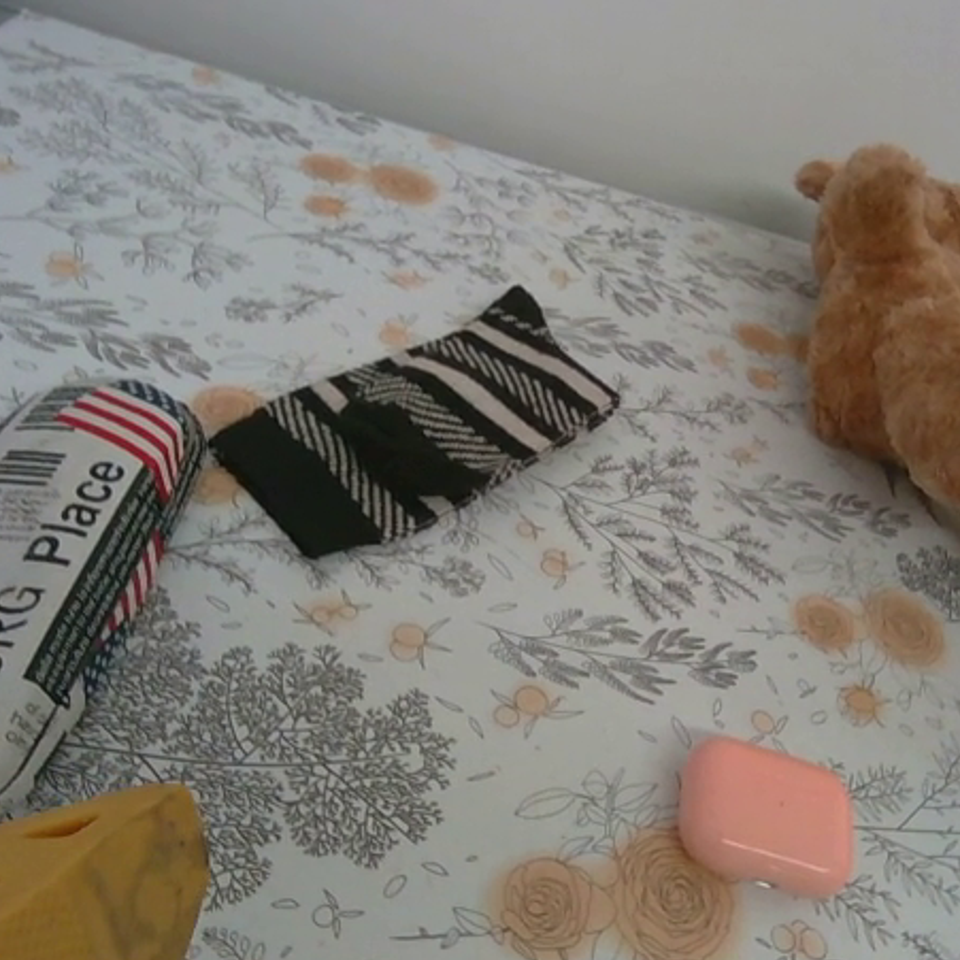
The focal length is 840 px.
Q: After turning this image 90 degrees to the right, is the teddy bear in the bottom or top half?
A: Bottom
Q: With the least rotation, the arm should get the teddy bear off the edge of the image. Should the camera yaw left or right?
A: Left
